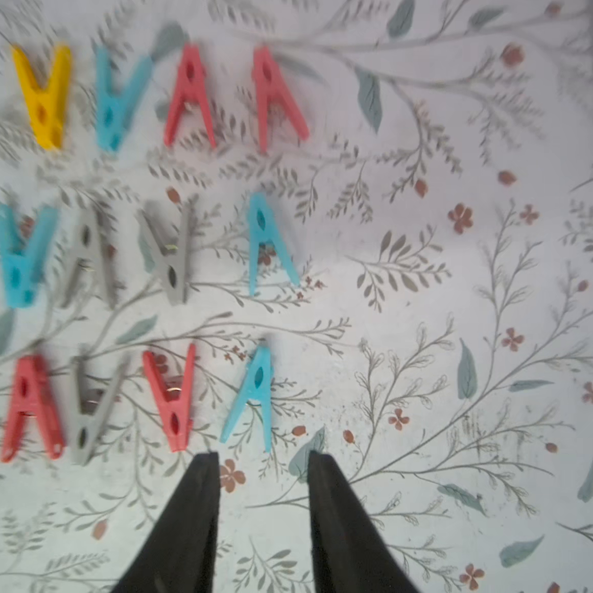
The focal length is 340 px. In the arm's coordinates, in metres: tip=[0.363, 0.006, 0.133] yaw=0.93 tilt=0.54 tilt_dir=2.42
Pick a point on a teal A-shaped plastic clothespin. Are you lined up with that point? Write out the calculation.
Teal A-shaped plastic clothespin: pixel (257, 385)
Where the gripper would land: (254, 387)
Error right in the picture ≈ 0.002 m
Error up in the picture ≈ 0.000 m
Picture right, in the arm's axes = (cos(yaw), sin(yaw)) = (cos(0.93), sin(0.93)) = (0.598, 0.802)
Picture up, in the arm's axes = (-sin(yaw), cos(yaw)) = (-0.802, 0.598)
Move = error right * picture right + error up * picture up = 0.002 * (0.598, 0.802) + 0.000 * (-0.802, 0.598) = (0.001, 0.002) m
New position = tip + move = (0.363, 0.006) + (0.001, 0.002) = (0.364, 0.008) m
Length of the move = sqrt(0.001^2 + 0.002^2) = 0.002 m
Lined up (within 0.02 m)? 0.002 < 0.02, so yes
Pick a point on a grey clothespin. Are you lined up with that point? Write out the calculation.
Grey clothespin: pixel (169, 255)
Where the gripper would land: (254, 387)
Error right in the picture ≈ -0.050 m
Error up in the picture ≈ 0.070 m
Picture right, in the arm's axes = (cos(yaw), sin(yaw)) = (cos(0.93), sin(0.93)) = (0.598, 0.802)
Picture up, in the arm's axes = (-sin(yaw), cos(yaw)) = (-0.802, 0.598)
Move = error right * picture right + error up * picture up = -0.050 * (0.598, 0.802) + 0.070 * (-0.802, 0.598) = (-0.086, 0.002) m
New position = tip + move = (0.363, 0.006) + (-0.086, 0.002) = (0.277, 0.008) m
Length of the move = sqrt((-0.086)^2 + 0.002^2) = 0.086 m
Lined up (within 0.02 m)? 0.086 >= 0.02, so no
